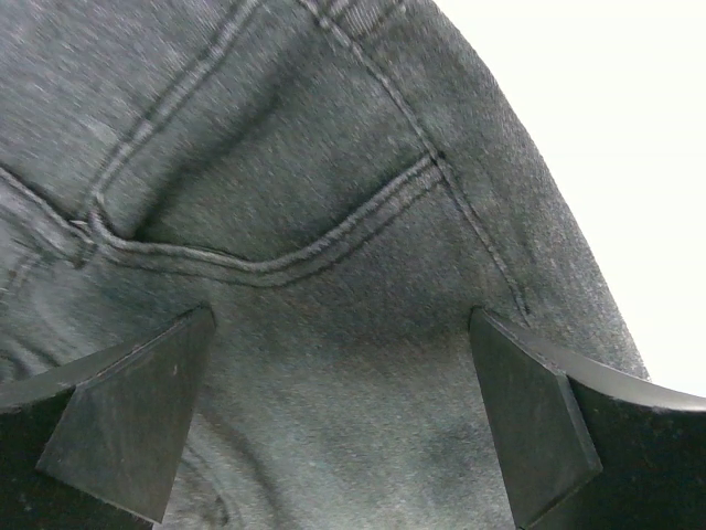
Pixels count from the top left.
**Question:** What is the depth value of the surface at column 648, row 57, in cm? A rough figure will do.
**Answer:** 13 cm from the camera.

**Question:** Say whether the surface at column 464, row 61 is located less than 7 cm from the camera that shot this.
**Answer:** no

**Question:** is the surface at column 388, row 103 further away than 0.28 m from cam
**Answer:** no

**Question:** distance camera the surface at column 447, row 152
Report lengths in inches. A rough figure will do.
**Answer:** Its depth is about 5 in.

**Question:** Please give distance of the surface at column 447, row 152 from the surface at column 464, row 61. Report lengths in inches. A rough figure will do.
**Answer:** Estimated: 1 in.

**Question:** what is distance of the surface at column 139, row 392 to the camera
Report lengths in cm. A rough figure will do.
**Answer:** Close to 10 cm.

